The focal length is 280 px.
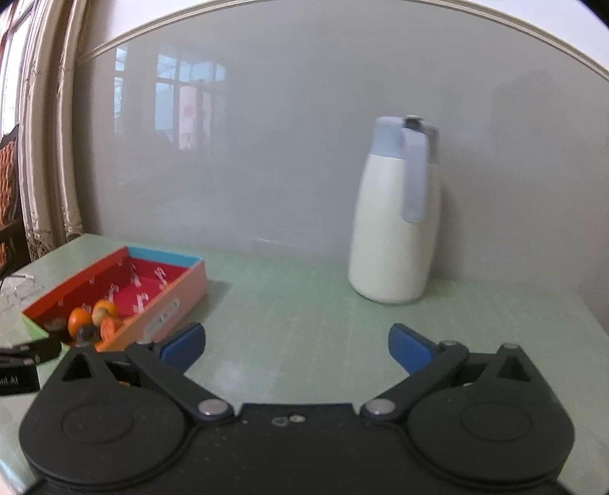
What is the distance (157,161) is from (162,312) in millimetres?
410

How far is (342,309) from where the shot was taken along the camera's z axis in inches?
15.38

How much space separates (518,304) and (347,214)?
0.362 meters

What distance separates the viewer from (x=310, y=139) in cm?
46.6

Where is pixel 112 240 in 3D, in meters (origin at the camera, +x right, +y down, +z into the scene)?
(-0.459, -0.049, 0.596)

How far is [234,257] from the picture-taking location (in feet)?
1.756

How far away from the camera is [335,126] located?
17.61 inches

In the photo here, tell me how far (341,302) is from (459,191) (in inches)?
11.23

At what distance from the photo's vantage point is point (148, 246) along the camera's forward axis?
57.5cm

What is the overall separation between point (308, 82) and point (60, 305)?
0.527 m

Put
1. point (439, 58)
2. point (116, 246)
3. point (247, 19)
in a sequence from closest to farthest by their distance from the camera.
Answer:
point (439, 58), point (247, 19), point (116, 246)

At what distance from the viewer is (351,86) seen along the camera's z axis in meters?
0.413

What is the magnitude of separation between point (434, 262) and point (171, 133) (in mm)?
594

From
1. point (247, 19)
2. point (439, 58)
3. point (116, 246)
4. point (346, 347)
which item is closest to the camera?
point (346, 347)

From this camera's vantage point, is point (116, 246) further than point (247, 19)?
Yes

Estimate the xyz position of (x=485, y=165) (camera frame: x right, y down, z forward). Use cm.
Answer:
(32.9, -16.5, 40.0)

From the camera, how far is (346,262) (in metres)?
0.530

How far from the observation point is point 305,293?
1.402ft

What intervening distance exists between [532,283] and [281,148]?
0.578 meters

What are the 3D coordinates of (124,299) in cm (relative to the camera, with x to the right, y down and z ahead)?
(-26.4, 6.1, 37.3)

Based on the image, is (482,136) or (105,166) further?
(105,166)

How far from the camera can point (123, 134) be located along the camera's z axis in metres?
0.550

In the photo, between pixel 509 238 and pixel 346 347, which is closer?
pixel 346 347
